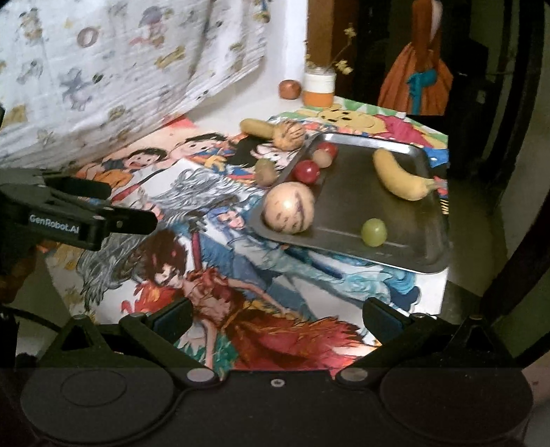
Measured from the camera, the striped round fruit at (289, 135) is 39.2 centimeters away.
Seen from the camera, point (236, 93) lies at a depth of 61.6 centimeters.
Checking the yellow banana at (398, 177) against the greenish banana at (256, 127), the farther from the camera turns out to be the greenish banana.
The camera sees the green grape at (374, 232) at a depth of 23.2 centimeters.
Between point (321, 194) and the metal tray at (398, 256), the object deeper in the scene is point (321, 194).
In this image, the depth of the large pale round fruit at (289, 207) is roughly 23.8 centimeters.
